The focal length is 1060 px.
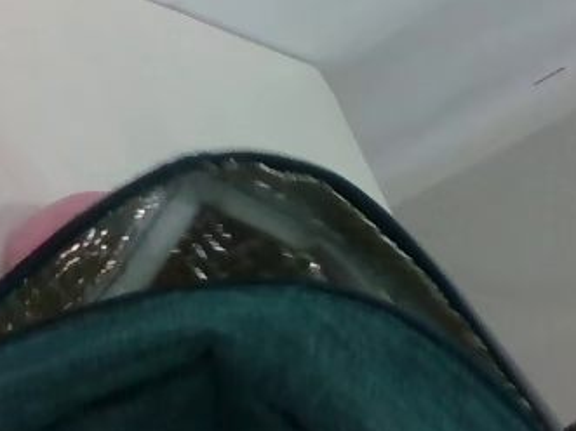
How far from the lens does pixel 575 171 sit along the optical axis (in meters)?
1.58

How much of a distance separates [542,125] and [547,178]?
0.08 metres

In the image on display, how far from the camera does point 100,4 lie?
59.7cm

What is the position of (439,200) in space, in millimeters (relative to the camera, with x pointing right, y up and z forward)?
(234, 23, 1635)

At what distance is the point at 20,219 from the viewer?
443mm

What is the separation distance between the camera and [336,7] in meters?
0.78

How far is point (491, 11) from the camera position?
0.94m

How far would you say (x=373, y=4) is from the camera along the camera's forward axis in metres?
0.81

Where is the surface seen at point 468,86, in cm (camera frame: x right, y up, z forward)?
(19.8, 14.2, 115.8)

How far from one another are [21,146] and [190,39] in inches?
9.37

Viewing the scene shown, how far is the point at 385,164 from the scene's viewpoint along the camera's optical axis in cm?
134.9

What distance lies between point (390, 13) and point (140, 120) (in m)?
0.33

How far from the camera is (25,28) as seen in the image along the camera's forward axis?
1.691 feet

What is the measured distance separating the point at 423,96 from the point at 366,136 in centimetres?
8.8

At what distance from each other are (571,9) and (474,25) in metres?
0.14

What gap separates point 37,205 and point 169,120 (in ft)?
0.54

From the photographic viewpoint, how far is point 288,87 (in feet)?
2.66

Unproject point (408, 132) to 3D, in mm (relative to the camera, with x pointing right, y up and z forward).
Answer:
(141, 97, 1240)
